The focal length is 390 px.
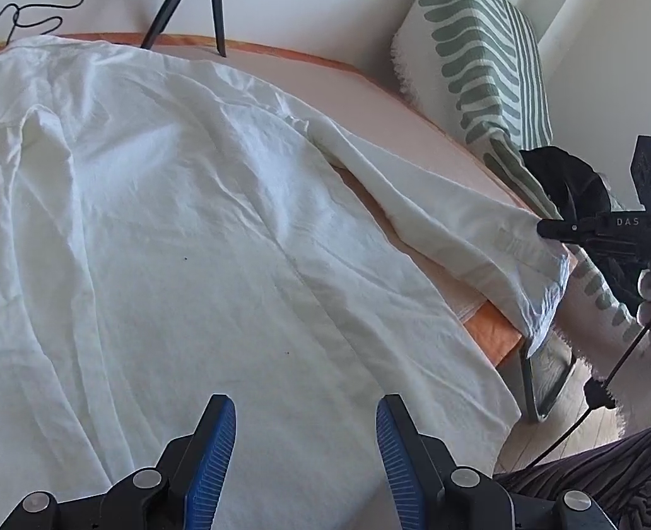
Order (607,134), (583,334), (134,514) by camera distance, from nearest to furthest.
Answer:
(134,514) → (583,334) → (607,134)

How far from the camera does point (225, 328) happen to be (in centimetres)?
17.5

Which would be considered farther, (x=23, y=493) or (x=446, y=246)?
(x=446, y=246)

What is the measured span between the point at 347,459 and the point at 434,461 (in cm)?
8.8

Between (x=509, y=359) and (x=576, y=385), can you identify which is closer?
(x=509, y=359)

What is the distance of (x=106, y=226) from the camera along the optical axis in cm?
18.2

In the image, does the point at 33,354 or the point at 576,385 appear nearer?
the point at 33,354

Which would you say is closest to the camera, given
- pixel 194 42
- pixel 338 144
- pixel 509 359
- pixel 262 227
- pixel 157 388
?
pixel 157 388

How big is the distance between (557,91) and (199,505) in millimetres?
1670

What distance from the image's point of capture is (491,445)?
0.655 feet

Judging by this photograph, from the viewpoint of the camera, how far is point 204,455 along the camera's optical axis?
3.24 inches

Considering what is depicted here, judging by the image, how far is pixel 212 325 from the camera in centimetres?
17.3

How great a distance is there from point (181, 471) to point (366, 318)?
14.7cm

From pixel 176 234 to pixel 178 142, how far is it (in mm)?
100

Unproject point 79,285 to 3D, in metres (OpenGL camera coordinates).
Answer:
(-0.109, -0.007, -0.147)

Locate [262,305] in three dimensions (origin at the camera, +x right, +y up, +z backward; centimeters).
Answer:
(-3.2, -2.0, -19.4)

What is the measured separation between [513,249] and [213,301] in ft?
0.886

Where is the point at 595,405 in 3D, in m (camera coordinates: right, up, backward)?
(0.743, -0.357, -0.811)

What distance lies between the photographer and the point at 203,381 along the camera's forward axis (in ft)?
0.499

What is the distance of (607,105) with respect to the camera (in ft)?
3.574

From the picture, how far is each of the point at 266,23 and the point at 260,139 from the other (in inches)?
18.65

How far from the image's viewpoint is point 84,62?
303mm

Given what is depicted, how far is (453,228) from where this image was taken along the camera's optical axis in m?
0.330
